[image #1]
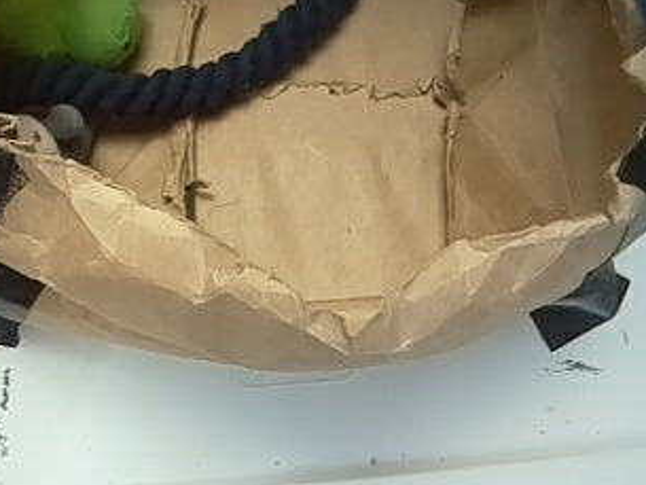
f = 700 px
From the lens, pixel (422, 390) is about two hundred eighty-nine millimetres away.
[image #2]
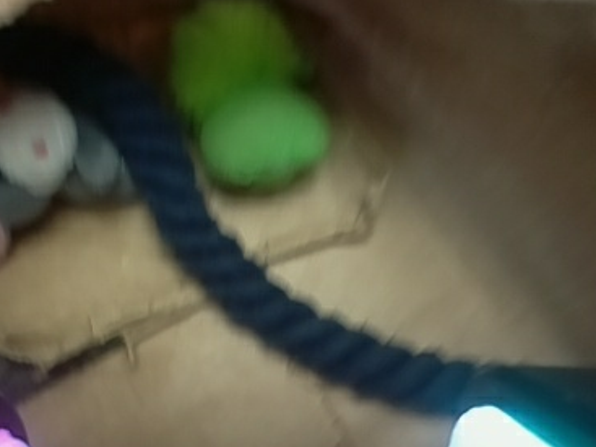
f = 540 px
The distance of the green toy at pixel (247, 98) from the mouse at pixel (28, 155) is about sixty-five millimetres.
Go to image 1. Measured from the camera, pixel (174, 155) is two hundred ninety-two millimetres away.
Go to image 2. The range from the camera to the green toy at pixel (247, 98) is one hundred fifty-eight millimetres.
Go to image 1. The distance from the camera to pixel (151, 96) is two hundred seventy-eight millimetres.
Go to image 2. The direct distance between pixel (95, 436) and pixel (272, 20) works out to one hundred forty-one millimetres.
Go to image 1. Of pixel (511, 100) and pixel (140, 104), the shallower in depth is pixel (140, 104).
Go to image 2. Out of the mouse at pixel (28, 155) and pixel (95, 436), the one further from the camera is pixel (95, 436).
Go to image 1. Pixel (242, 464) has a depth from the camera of two hundred seventy-one millimetres.
